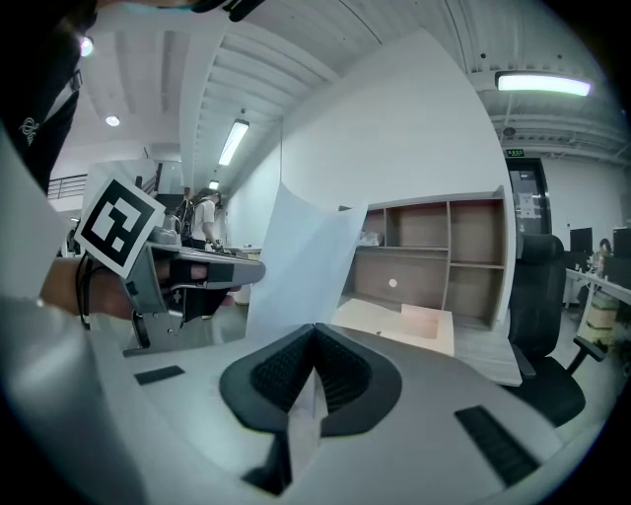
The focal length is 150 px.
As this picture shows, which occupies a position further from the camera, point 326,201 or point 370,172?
point 326,201

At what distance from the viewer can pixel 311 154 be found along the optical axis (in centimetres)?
130.9

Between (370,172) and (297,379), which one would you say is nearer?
(297,379)

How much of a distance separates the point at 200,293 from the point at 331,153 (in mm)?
1336

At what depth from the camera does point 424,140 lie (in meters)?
0.606

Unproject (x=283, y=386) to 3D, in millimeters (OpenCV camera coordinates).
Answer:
(-18, 79, 68)

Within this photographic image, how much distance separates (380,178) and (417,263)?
0.572 m

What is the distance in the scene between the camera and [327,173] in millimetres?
1174

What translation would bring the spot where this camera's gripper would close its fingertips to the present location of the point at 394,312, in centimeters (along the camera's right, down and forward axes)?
(42.2, 26.2, 57.6)

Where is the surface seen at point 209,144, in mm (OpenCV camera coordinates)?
(-1859, -1893, 1968)

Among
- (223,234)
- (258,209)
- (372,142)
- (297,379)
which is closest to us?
(297,379)

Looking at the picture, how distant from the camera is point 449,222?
505mm

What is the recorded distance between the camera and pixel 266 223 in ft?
6.865

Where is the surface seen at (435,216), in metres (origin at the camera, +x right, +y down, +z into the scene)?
(0.626, -0.180, 0.636)

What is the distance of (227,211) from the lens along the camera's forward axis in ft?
14.038

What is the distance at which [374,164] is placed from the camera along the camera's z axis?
86.3cm

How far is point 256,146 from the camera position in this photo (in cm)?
230.8

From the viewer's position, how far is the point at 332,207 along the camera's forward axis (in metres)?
1.169

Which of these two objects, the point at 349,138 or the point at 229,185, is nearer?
the point at 349,138

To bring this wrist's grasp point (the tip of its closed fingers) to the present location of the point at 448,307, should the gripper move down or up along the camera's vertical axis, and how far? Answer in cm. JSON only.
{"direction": "down", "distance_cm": 23.7}

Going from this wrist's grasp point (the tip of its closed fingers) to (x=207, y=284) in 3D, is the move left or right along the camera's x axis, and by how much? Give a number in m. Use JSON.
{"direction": "left", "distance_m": 0.100}

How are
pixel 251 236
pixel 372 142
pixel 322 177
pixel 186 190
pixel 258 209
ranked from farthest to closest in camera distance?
pixel 186 190 > pixel 251 236 > pixel 258 209 > pixel 322 177 > pixel 372 142

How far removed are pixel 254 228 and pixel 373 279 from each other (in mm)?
2155

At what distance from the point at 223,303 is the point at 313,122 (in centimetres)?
175.0

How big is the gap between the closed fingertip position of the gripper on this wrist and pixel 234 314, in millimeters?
1820

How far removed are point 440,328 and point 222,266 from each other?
2.148 feet

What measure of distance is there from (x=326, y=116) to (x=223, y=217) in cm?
445.1
